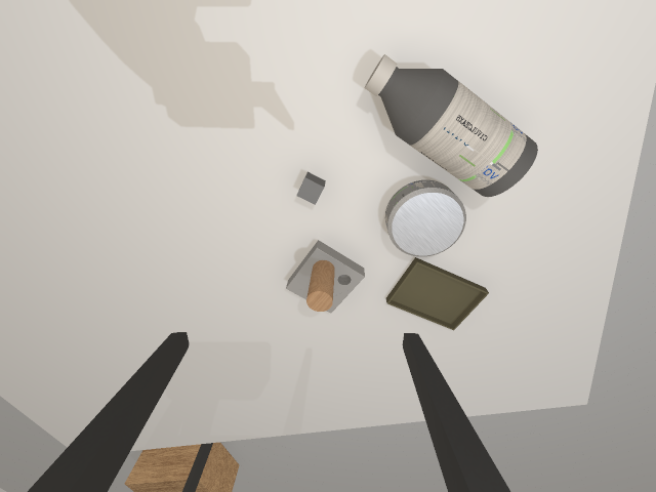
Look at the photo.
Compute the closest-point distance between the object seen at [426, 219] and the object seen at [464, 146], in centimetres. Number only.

1.4

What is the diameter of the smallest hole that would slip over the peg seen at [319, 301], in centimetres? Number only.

2.9

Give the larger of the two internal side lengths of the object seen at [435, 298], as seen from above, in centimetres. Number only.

10.6

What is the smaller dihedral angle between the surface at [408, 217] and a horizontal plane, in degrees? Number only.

0

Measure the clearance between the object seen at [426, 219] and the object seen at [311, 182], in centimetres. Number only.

7.8

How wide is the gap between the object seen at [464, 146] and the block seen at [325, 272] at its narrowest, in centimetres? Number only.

15.6

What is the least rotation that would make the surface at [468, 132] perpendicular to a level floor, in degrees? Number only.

84

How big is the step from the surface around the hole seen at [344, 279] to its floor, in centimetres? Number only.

1.7

